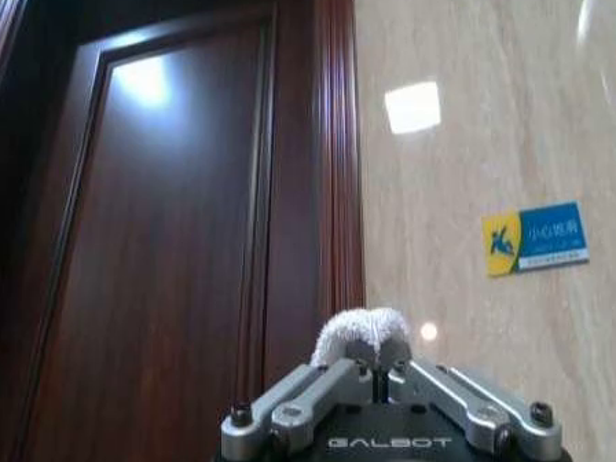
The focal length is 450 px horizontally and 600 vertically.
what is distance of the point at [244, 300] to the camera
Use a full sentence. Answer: The camera sees the point at [244, 300] at a depth of 74.9 cm.
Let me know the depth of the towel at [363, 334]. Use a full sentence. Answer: The distance from the camera to the towel at [363, 334] comes out to 19.4 cm.
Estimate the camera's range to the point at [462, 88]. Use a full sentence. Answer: From the viewpoint of this photo, the point at [462, 88] is 63.3 cm away.
